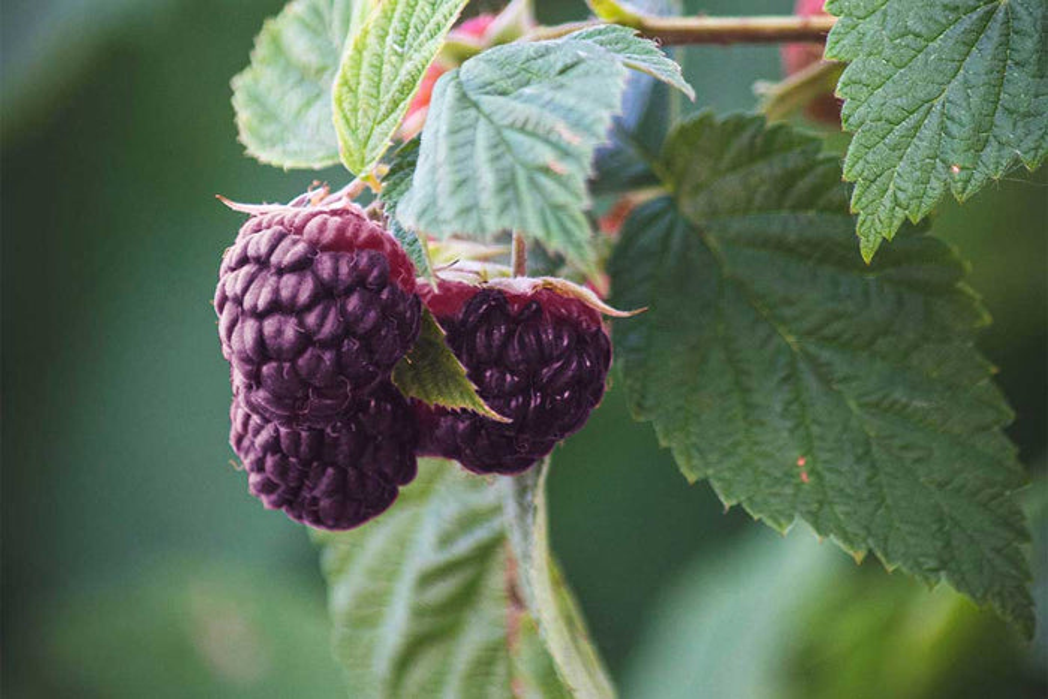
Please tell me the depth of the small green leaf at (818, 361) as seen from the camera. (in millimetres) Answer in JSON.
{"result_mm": 169}

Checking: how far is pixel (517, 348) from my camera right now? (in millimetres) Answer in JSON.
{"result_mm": 146}

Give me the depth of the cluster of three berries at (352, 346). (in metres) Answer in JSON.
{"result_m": 0.141}

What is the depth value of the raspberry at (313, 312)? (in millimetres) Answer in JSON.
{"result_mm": 142}

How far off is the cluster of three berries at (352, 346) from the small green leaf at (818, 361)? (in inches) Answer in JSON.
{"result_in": 2.1}

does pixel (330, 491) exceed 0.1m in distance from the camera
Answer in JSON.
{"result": true}

